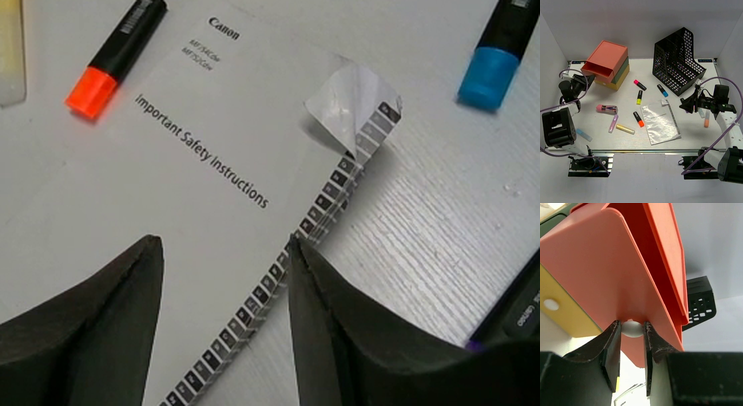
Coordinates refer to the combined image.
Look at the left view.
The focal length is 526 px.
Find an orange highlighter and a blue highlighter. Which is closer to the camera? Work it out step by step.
Orange highlighter: pixel (115, 56), depth ≈ 37.8 cm
Blue highlighter: pixel (507, 38), depth ≈ 31.8 cm
Comparison: 31.8 < 37.8
Closer: blue highlighter
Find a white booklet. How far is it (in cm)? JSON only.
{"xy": [207, 144], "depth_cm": 34.5}
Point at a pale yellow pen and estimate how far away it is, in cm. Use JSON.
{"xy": [10, 38], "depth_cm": 41.0}
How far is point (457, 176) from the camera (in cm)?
31.3
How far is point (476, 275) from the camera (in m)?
0.29
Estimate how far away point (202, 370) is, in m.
0.29
